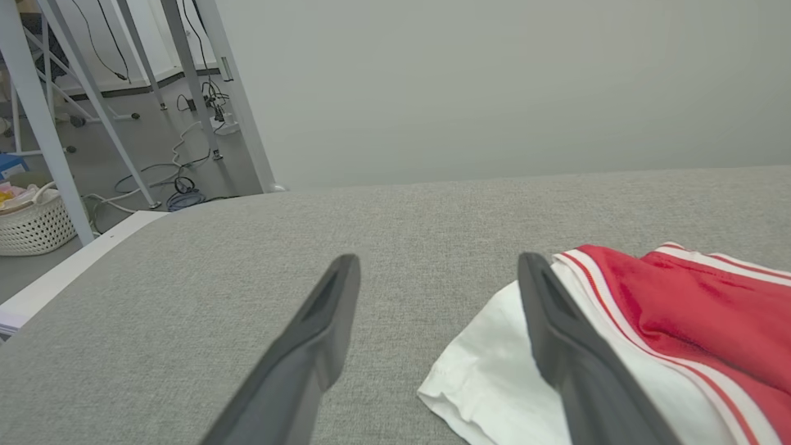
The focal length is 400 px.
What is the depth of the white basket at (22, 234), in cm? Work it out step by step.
Actual size ≈ 12.5 cm
Edges: (11, 212), (33, 255)
Size in pixels = sqrt((33 - 11)^2 + (255 - 212)^2) = 48 px
Distance from the camera = focal length * actual size / size in pixels = 400 * 12.5 / 48 = 104.2 cm
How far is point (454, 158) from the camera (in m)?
0.642
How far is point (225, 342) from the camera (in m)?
0.245
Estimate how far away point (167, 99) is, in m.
2.330
